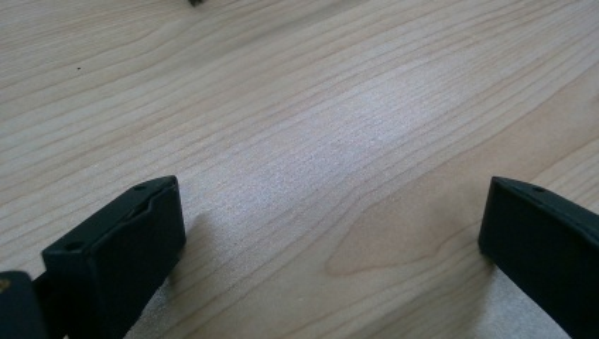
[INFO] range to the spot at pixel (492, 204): 7.9 cm
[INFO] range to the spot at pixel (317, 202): 10.2 cm
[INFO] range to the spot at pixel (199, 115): 11.9 cm
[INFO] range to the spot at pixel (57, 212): 10.1 cm
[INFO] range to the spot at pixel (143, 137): 11.4 cm
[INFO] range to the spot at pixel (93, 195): 10.4 cm
